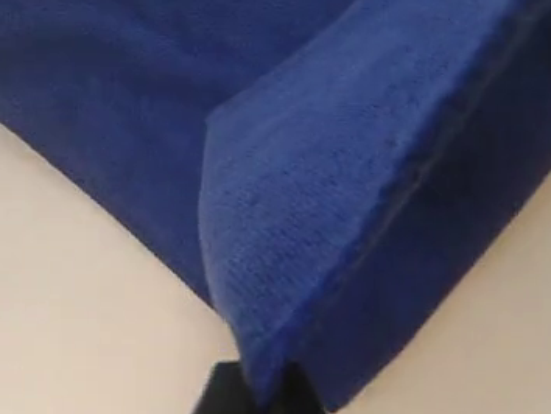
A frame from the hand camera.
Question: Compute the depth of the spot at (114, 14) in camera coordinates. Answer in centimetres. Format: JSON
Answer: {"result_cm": 35.9}

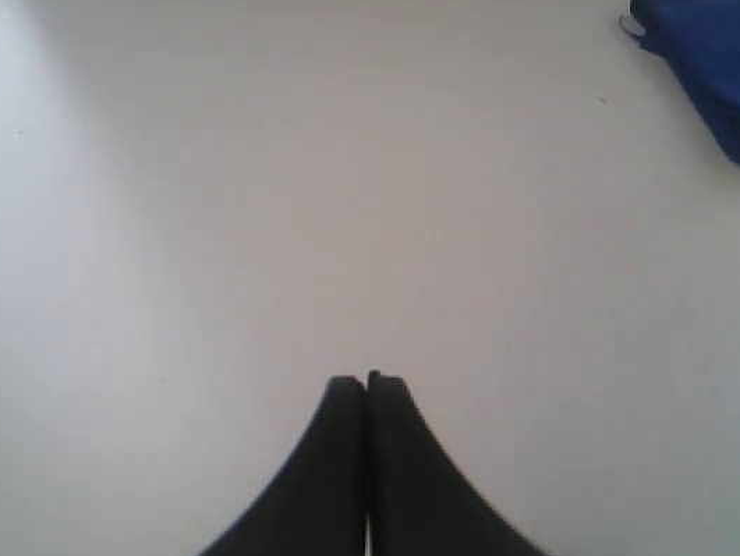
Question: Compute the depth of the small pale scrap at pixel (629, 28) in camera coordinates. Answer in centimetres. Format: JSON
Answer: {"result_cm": 45.1}

